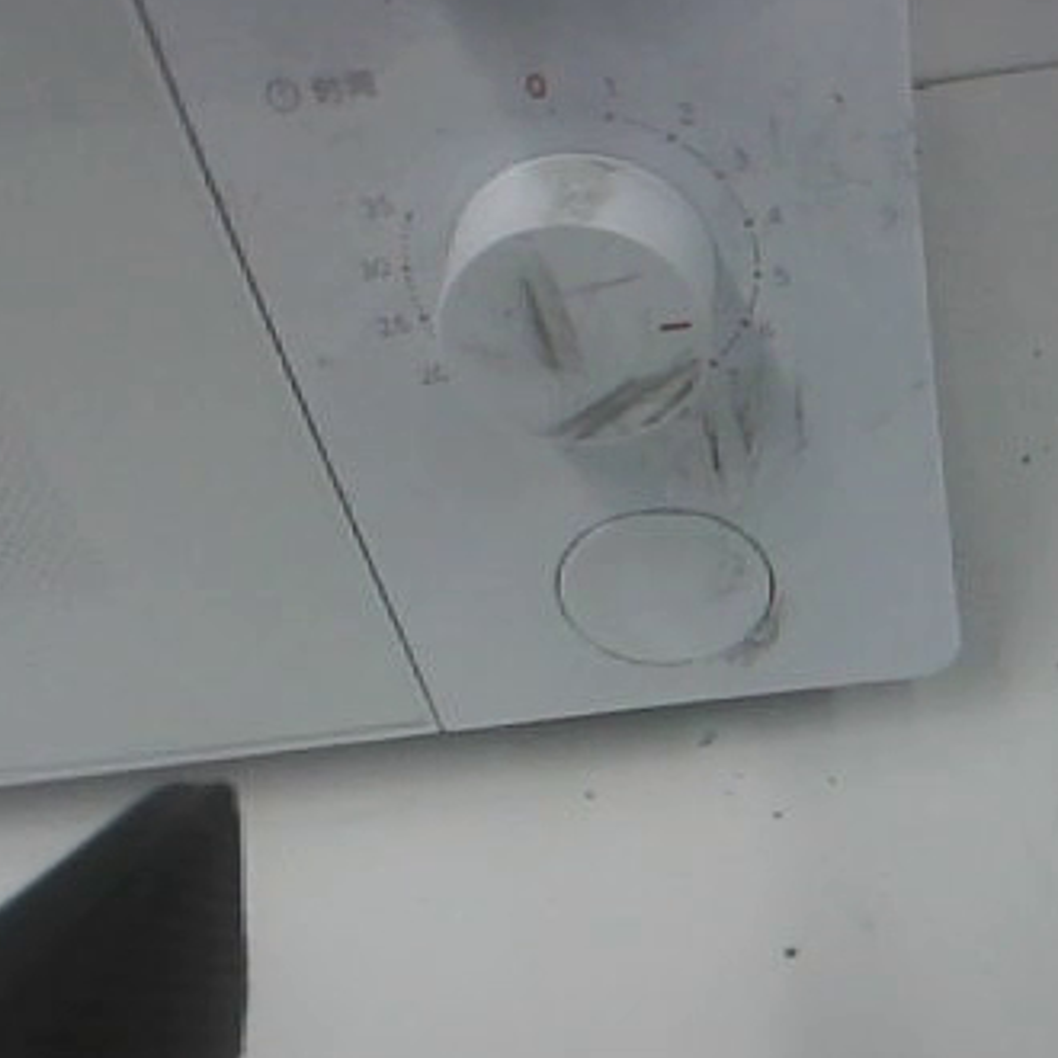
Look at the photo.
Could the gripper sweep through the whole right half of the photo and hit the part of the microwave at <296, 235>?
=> no
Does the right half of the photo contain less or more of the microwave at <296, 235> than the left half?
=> less
